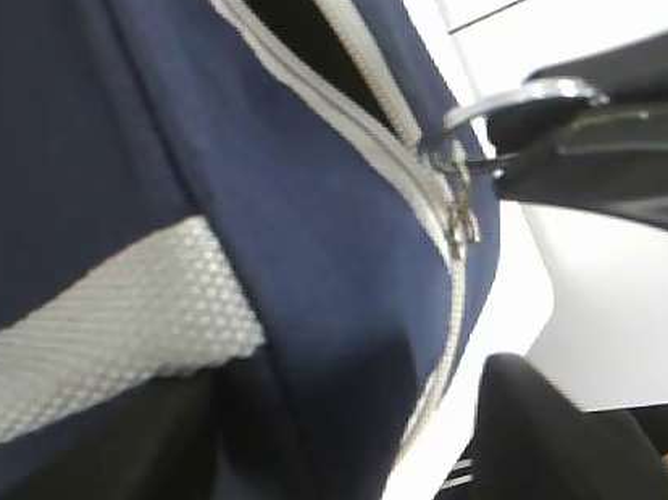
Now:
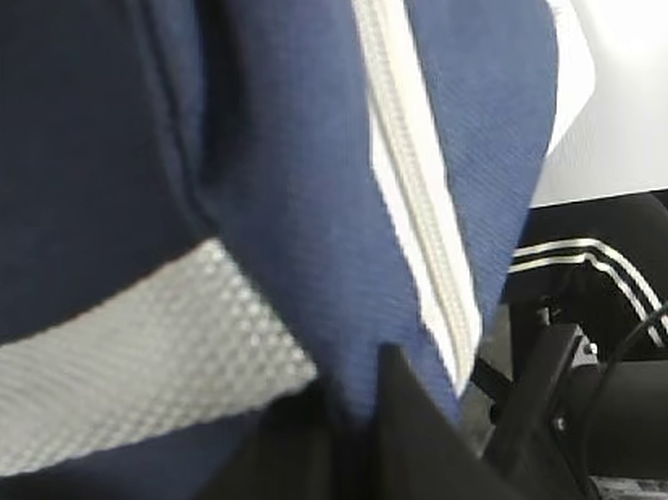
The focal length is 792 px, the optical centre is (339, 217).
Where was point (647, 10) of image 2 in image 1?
[602, 236]
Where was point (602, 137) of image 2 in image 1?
[566, 351]
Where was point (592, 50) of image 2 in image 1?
[553, 269]
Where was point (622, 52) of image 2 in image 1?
[580, 272]
